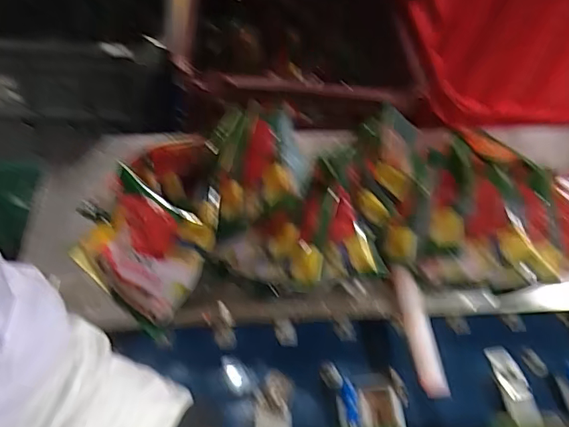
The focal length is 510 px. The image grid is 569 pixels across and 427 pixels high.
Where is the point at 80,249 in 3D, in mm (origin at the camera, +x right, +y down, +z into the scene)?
(-219, 38, 549)

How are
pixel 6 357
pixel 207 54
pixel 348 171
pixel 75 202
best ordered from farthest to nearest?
pixel 207 54, pixel 75 202, pixel 348 171, pixel 6 357

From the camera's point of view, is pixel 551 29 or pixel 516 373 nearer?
pixel 516 373

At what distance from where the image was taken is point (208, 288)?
0.517m

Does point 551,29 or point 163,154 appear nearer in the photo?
point 163,154

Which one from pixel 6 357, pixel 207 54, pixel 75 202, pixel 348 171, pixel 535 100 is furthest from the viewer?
pixel 207 54

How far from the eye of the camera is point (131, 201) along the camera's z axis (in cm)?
49.1

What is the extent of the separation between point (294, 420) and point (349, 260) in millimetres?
161

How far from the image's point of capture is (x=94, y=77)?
2.313 ft

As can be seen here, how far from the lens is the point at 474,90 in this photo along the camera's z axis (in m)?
0.698

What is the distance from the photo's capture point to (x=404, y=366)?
1.679 ft

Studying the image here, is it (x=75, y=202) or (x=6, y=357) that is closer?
(x=6, y=357)

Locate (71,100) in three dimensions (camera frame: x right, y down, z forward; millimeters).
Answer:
(-306, -162, 733)

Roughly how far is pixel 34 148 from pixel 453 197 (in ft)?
2.094

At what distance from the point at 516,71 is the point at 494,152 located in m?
0.170

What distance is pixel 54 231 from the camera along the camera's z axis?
563 mm

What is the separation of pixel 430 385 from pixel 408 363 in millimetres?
50

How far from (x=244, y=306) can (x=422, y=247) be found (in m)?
0.194

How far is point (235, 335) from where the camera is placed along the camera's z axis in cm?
51.8

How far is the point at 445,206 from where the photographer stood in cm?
51.9

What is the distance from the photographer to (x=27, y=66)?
690 millimetres

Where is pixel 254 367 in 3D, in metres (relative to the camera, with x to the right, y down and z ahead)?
(-0.030, 0.156, 0.516)

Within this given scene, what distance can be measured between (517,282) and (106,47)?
1.894 feet
